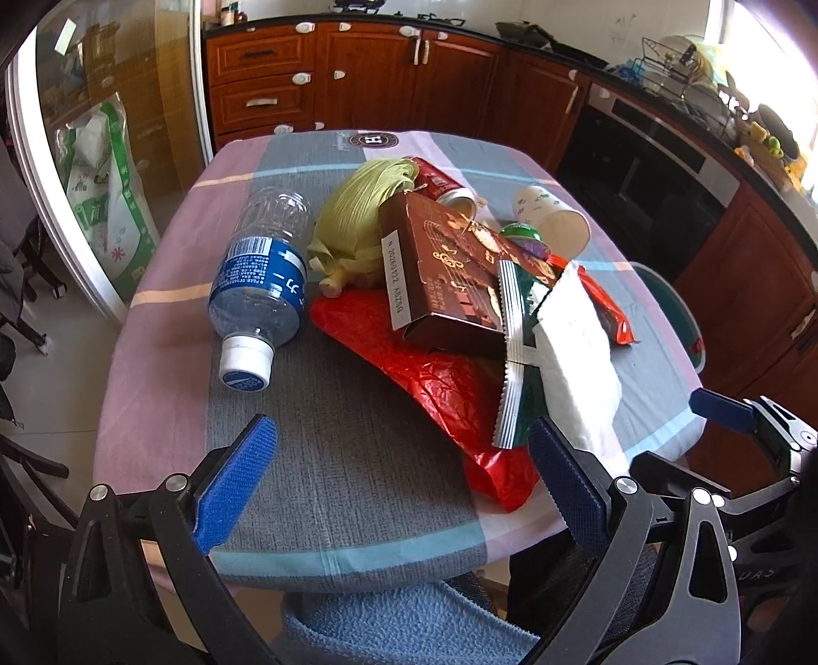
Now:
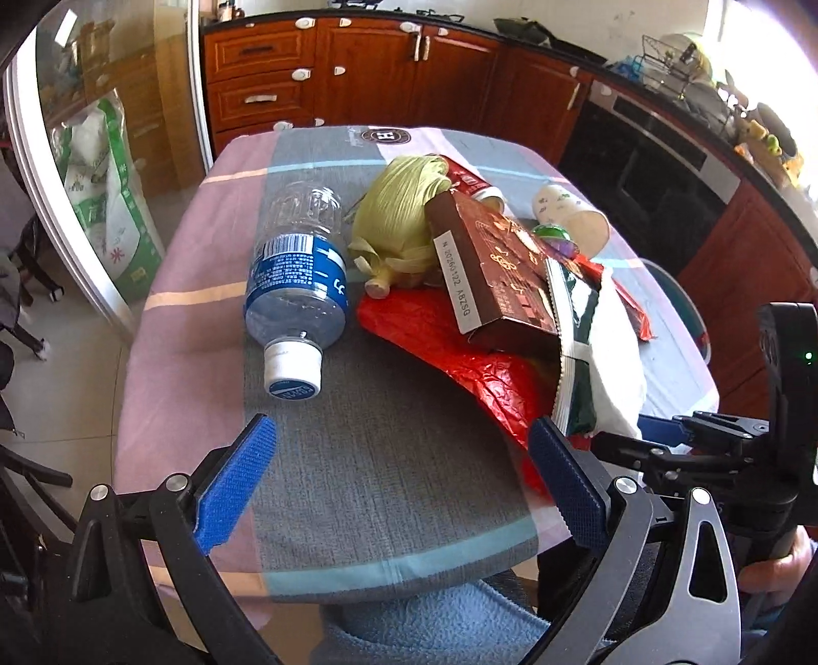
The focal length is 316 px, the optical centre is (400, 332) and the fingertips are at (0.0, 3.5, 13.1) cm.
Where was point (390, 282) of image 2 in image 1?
[343, 282]
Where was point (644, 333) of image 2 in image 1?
[621, 337]
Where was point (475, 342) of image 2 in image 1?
[411, 340]
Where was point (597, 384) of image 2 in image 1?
[555, 387]
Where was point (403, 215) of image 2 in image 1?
[357, 216]
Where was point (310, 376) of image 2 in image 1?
[258, 369]
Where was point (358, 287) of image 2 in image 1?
[316, 287]
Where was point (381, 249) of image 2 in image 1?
[336, 250]
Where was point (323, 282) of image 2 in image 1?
[278, 282]
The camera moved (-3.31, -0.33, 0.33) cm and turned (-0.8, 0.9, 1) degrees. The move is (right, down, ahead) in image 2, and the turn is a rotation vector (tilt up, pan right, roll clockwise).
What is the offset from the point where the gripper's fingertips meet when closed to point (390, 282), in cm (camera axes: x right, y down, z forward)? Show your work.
In image 1: (343, 282)
Lens distortion: small
Without the rotation = (343, 282) rotated by (0.8, -0.9, -1) degrees = (337, 278)
Shift in x = 337 - 390 = -53 px
Pixels from centre = 337 - 400 = -63 px
Depth = (focal length * move right - pixels from centre * move ahead) / shift = (316 * (-3.31) - (-63) * 0.33) / (-53) = (-1045.96 - (-20.79)) / (-53) = -1025.17 / (-53) = 19.3 cm
Right of the camera = (x - centre x) * depth / focal length = (390 - 400) * 19.3 / 316 = -0.6 cm
Down from the camera = (y - centre y) * depth / focal length = (282 - 332) * 19.3 / 316 = -3.1 cm
From the fingertips = (right, down, depth) - fingertips = (-0.6, -3.1, 19.3) - (0.0, 3.5, 13.1) = (-0.6, -6.6, 6.2) cm
Would closing now pinch that exact spot? no
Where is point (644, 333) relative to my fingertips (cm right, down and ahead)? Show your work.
In image 1: (621, 337)
Lens distortion: too large to triangulate
Depth by eye: about 22.4 cm
Right of the camera: about 22.3 cm
Down from the camera: about 0.0 cm
From the fingertips = (right, down, depth) - fingertips = (22.3, 0.0, 22.4) - (0.0, 3.5, 13.1) = (22.3, -3.5, 9.3) cm
Would closing now pinch that exact spot? no
